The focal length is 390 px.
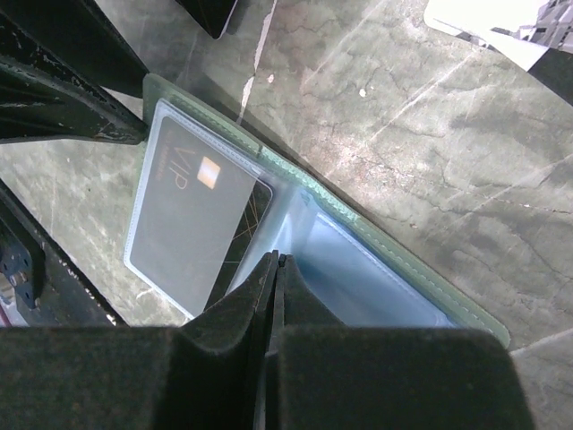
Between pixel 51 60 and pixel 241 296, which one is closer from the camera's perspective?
pixel 241 296

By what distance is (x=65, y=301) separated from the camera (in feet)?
1.031

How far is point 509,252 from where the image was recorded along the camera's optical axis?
107 millimetres

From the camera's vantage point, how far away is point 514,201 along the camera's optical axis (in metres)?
0.103

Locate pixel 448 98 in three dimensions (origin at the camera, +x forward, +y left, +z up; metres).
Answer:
(0.106, -0.045, 0.032)

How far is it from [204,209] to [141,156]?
2.32 inches

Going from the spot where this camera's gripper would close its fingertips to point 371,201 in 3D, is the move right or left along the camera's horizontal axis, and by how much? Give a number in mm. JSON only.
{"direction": "right", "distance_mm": 31}

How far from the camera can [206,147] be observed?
0.497 ft

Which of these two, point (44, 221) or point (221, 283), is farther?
point (44, 221)

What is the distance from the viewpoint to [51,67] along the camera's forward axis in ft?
0.403

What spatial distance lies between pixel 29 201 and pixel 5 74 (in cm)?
21.8

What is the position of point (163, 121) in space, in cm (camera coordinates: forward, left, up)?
(15.8, 5.0, 3.8)

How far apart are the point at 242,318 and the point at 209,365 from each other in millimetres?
41

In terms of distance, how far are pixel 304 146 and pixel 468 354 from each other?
4.45 inches

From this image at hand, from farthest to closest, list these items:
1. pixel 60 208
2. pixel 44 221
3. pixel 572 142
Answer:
1. pixel 44 221
2. pixel 60 208
3. pixel 572 142

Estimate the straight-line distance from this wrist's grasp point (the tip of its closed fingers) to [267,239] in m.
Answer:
0.010

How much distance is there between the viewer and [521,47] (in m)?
0.086

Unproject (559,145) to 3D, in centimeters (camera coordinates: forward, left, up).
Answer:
(9.4, -6.7, 1.7)

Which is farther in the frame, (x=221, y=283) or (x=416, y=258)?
(x=221, y=283)

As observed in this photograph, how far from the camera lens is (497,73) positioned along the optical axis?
0.097 m

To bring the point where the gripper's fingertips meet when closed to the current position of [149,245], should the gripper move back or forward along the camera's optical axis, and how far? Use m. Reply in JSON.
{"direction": "forward", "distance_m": 0.038}

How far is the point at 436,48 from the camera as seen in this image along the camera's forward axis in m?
0.104

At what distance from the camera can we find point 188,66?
0.532 feet

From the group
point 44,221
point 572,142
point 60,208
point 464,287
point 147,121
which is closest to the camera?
point 572,142

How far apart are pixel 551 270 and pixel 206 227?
4.82 inches

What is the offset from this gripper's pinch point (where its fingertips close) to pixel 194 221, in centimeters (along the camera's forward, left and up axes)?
(1.8, 3.6, 1.5)

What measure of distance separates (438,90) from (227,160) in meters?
0.078
